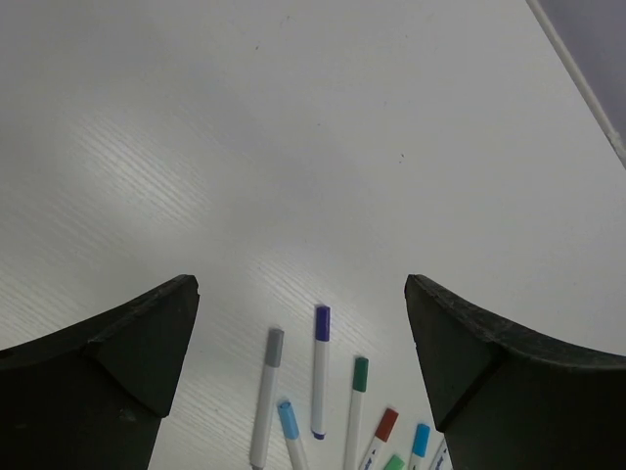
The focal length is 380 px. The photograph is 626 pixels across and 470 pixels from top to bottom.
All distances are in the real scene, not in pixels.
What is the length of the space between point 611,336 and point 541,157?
29.3 centimetres

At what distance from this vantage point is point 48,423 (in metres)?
0.068

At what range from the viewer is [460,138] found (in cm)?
41.5

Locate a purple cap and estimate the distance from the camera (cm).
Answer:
(322,321), 34.8 cm

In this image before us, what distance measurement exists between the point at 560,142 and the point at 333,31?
0.336 metres

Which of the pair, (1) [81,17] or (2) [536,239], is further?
(2) [536,239]

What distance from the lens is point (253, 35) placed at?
317mm

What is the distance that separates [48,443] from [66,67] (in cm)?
27.9

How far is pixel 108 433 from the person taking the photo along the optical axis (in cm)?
8.7

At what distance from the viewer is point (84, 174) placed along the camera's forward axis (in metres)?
0.270

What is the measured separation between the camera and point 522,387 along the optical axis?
6.8 centimetres

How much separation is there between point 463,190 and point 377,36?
0.598 ft

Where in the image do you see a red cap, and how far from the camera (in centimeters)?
(386, 424), 38.2 centimeters

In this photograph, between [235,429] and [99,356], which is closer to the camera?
[99,356]

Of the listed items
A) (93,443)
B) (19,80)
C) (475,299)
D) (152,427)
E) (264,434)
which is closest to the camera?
(93,443)

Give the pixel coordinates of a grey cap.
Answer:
[275, 345]

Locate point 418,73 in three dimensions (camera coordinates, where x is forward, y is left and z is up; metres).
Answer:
(0.389, -0.105, 0.170)

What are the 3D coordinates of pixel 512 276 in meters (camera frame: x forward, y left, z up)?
(0.456, -0.235, -0.043)

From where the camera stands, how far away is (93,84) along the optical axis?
10.62 inches

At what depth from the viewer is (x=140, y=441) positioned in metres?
0.103

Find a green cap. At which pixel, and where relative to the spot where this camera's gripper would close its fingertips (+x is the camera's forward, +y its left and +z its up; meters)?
[361,372], offset (0.217, -0.050, -0.110)
